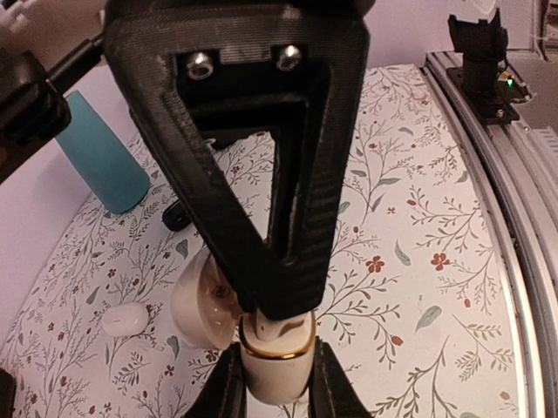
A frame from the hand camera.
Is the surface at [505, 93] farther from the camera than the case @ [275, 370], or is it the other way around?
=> the surface at [505, 93]
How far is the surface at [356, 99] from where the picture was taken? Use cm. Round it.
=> 7 centimeters
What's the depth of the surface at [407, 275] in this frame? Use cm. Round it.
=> 25 centimeters
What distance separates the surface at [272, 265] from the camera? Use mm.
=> 69 millimeters
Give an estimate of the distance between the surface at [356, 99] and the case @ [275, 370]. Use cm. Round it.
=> 7 centimeters
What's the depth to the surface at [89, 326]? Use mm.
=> 317 millimeters
